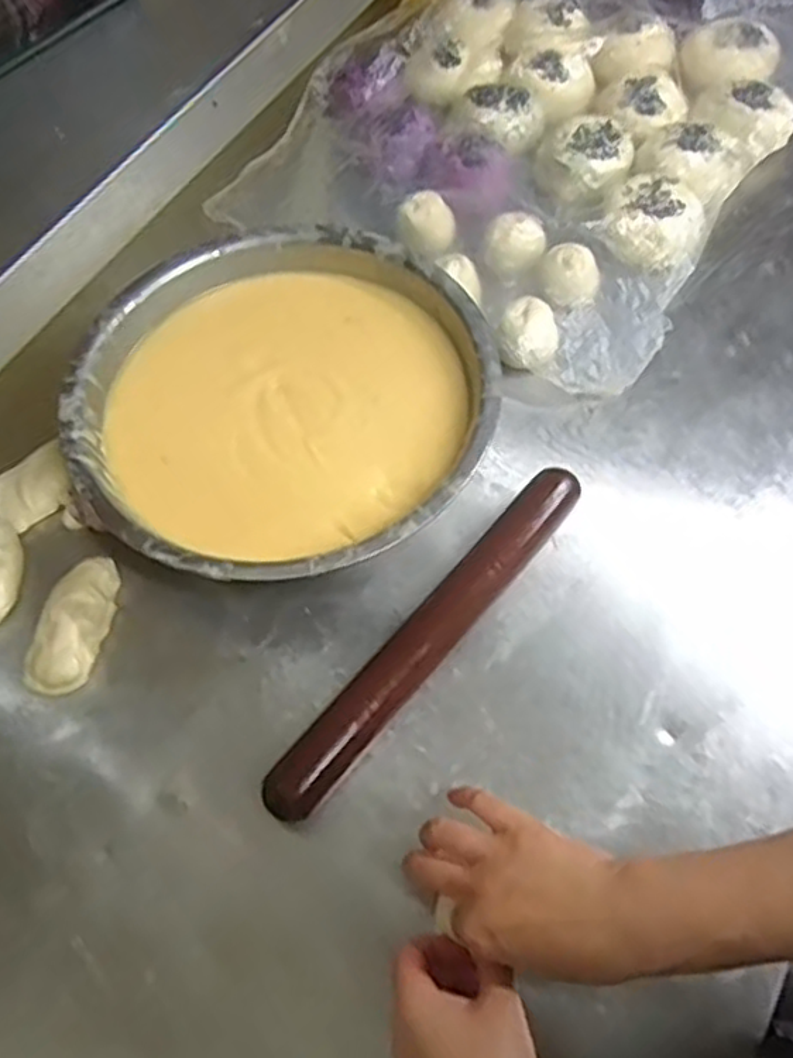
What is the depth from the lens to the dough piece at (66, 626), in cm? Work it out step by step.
Opposite edges: (100, 557), (48, 696)
True size across the view: about 11.0 cm
Size in the image = sqrt((100 - 48)^2 + (696 - 557)^2) = 148 px
Focal length: about 830 px
Depth = focal length * true size / size in the image = 830 * 11.0 / 148 = 61.7 cm
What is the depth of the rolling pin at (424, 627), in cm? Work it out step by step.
Opposite edges: (575, 475), (270, 813)
True size across the view: about 32.5 cm
Size in the image = sqrt((575 - 270)^2 + (813 - 475)^2) = 455 px
Depth = focal length * true size / size in the image = 830 * 32.5 / 455 = 59.3 cm
